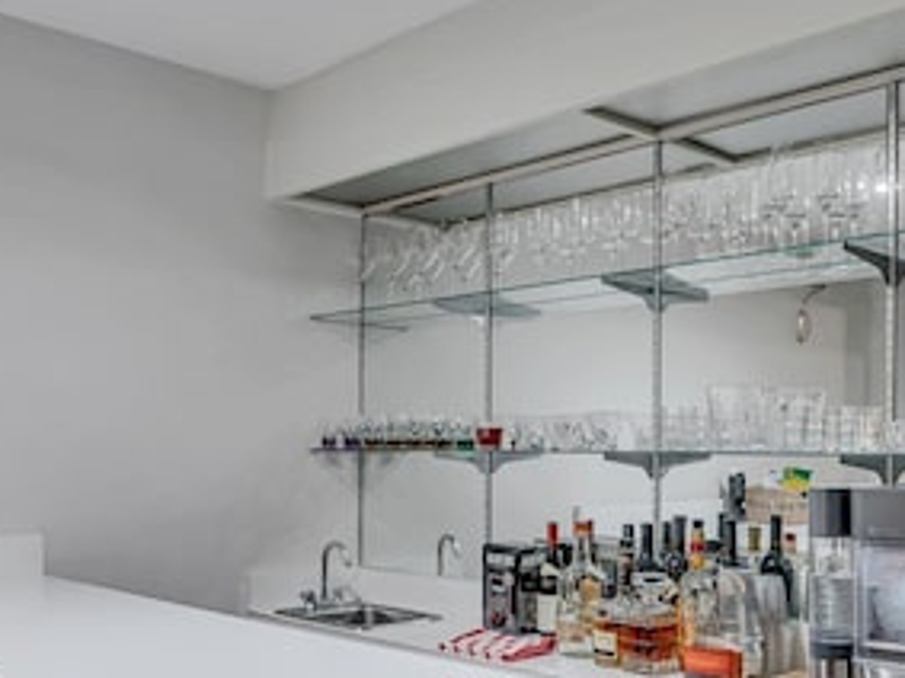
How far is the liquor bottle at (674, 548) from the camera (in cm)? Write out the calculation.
Endpoints: (675, 514), (673, 581)
Actual size ≈ 15.6 cm
Apparent size = √((675 − 673)² + (581 − 514)²) = 67 px
Focal length ≈ 1090 px
Distance = focal length × actual size ÷ apparent size = 1090 × 15.6 ÷ 67 = 253.8 cm
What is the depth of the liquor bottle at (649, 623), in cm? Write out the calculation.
Endpoints: (650, 573), (649, 673)
Actual size ≈ 21.6 cm
Apparent size = √((650 − 649)² + (673 − 573)²) = 100 px
Distance = focal length × actual size ÷ apparent size = 1090 × 21.6 ÷ 100 = 235.4 cm
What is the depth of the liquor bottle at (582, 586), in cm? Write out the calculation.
Endpoints: (584, 517), (577, 654)
Actual size ≈ 33.0 cm
Apparent size = √((584 − 577)² + (654 − 517)²) = 137 px
Distance = focal length × actual size ÷ apparent size = 1090 × 33.0 ÷ 137 = 262.6 cm
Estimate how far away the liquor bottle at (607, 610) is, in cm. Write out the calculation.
Endpoints: (617, 556), (602, 664)
Actual size ≈ 24.1 cm
Apparent size = √((617 − 602)² + (664 − 556)²) = 109 px
Distance = focal length × actual size ÷ apparent size = 1090 × 24.1 ÷ 109 = 241.0 cm
